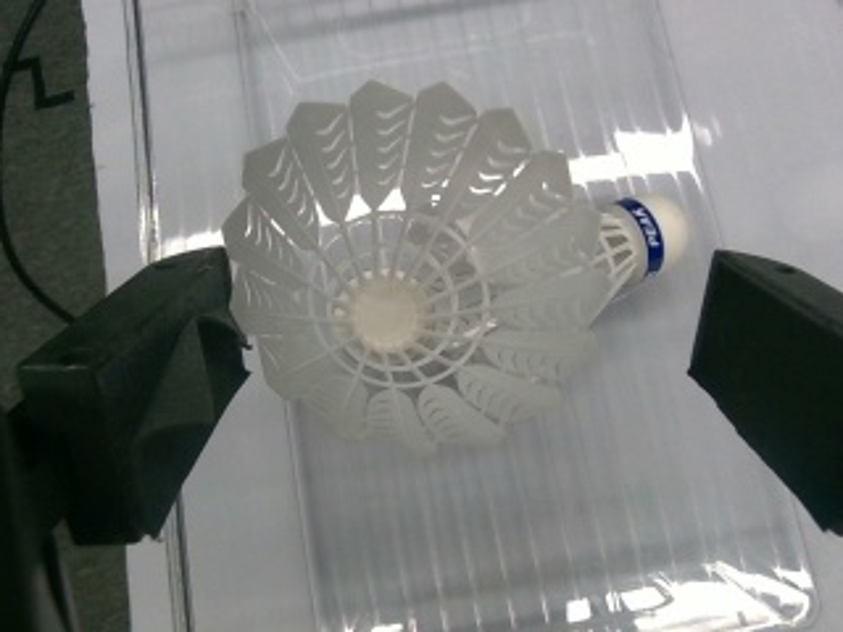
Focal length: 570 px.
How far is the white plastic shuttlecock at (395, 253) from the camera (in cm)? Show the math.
True span ≈ 7.3 cm
Opposite edges: (246, 165), (580, 363)
Span in pixels = √((580 − 246)² + (363 − 165)²) = 388 px
Depth = focal length × true span / span in pixels = 570 × 7.3 / 388 = 10.7 cm
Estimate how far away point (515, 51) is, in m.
0.206
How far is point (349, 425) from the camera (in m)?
0.110
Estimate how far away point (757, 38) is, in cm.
20.3
